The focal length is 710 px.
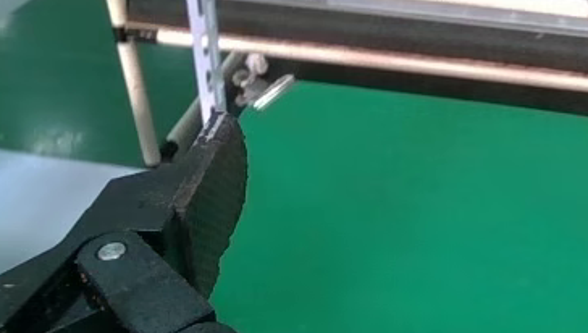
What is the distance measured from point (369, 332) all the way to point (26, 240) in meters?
0.468

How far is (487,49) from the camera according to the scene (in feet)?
3.120

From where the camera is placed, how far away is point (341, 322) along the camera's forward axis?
56.6 cm

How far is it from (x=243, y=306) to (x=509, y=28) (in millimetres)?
576

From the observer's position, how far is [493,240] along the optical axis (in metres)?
0.616

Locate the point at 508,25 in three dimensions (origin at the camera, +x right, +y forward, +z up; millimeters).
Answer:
(302, 950, 199)

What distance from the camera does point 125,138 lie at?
2.036m

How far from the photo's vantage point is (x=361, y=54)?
1002 millimetres

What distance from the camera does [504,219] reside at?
635 millimetres

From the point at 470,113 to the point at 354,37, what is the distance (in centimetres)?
30.6

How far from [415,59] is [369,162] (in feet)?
1.036

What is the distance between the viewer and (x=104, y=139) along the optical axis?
2044 millimetres

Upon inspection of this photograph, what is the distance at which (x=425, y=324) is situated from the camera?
0.555 metres

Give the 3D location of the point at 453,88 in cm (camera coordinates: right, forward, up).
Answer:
(22.5, 97.2, 11.0)

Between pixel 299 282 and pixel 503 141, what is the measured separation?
0.889 ft

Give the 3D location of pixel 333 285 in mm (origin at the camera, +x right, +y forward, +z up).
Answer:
(35, 596, -97)

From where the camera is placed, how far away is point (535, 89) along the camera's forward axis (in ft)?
3.105
